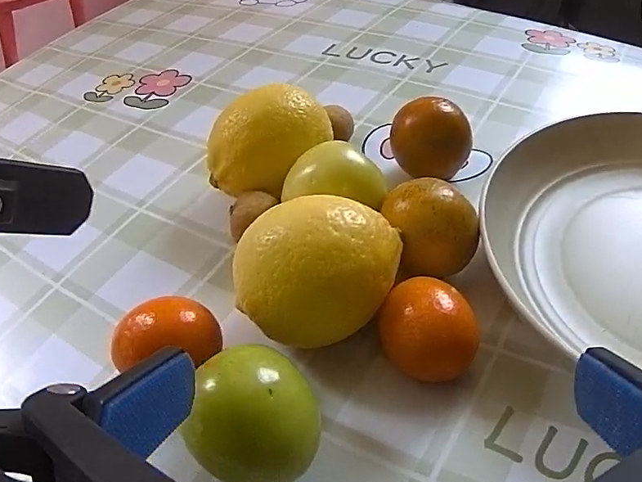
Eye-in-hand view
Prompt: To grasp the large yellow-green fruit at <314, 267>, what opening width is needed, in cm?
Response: 6.0cm

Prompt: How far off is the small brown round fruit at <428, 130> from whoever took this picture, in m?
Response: 0.297m

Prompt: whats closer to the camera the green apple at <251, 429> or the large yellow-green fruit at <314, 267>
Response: the green apple

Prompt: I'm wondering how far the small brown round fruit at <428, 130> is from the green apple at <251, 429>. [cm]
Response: 17.4cm

